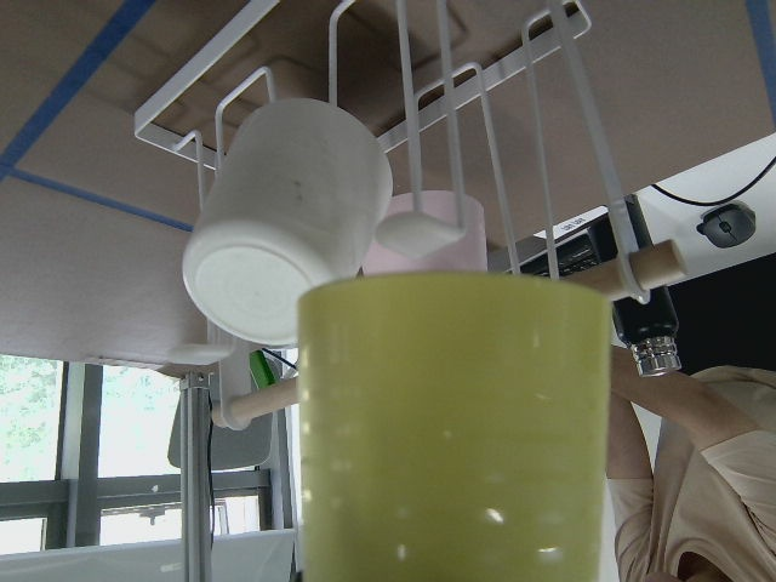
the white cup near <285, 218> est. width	6.2 cm.
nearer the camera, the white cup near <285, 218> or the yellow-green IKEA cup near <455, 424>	The yellow-green IKEA cup.
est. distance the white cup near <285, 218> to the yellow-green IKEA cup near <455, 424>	10.2 cm.
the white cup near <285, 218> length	10.3 cm.
